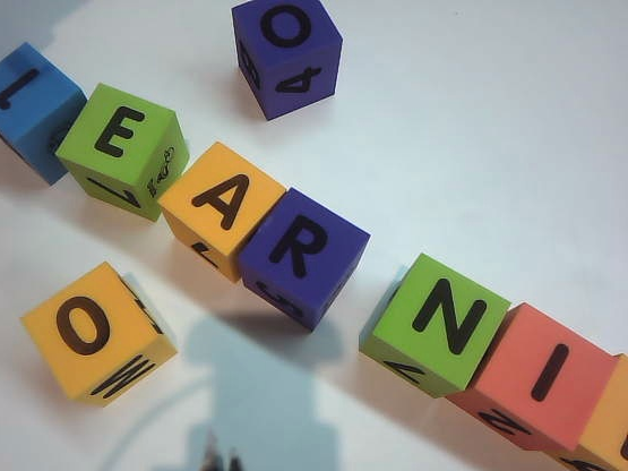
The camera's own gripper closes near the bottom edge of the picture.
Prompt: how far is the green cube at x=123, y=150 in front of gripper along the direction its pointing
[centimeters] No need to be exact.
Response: 21 cm.

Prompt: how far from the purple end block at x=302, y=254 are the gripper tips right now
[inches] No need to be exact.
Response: 7 in.

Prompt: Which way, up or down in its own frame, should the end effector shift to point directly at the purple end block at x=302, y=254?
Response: Down.

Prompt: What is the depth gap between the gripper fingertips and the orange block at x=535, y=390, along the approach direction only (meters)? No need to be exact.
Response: 0.12 m.

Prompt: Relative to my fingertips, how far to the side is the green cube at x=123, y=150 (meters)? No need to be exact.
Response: Left by 0.08 m.

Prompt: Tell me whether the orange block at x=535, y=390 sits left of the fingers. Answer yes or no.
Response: No.

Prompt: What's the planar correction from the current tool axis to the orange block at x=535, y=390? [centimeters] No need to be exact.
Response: Right by 13 cm, down by 9 cm.

